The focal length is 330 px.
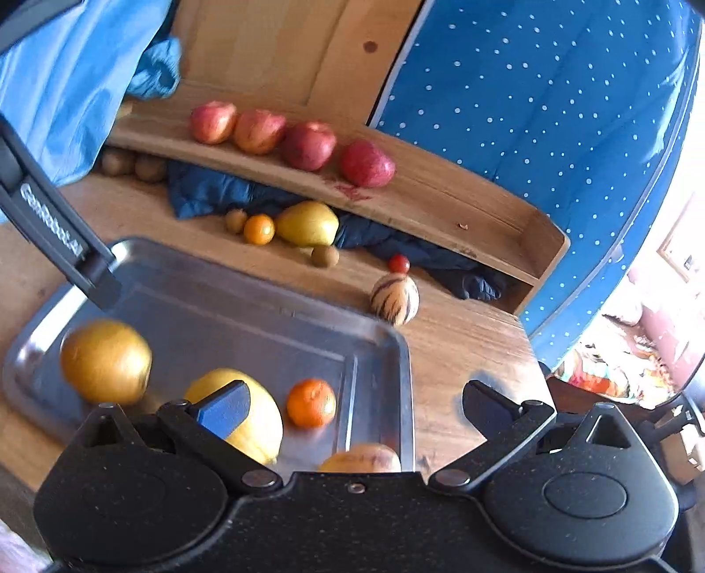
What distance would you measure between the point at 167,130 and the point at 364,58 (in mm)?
288

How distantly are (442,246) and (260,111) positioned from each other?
0.933ft

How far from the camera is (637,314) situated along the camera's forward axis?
1726 mm

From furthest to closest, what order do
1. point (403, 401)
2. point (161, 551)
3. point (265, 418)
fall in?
point (403, 401) → point (265, 418) → point (161, 551)

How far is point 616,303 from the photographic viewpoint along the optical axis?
1660 millimetres

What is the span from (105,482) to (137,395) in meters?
0.147

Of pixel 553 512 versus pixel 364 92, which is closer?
pixel 553 512

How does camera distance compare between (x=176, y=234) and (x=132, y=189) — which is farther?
(x=132, y=189)

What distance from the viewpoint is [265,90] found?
0.390m

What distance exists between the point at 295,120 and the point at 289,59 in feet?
0.319

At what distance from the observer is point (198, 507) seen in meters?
0.044

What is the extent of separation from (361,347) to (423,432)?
0.094m

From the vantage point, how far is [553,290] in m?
0.499

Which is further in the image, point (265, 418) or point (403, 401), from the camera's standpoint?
point (403, 401)

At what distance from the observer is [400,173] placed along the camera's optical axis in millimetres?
437

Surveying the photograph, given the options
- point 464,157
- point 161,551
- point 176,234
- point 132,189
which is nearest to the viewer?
point 161,551

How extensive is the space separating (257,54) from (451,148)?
1.032 ft

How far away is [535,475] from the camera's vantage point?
0.052m

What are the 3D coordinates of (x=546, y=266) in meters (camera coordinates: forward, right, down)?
(0.398, 0.260, -0.053)

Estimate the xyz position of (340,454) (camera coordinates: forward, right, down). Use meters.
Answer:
(0.173, -0.009, 0.085)

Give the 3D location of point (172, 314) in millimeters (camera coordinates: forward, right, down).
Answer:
(242, -153, 8)

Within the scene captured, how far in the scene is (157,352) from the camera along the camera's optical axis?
0.698 feet

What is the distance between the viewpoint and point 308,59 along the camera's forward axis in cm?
35.8
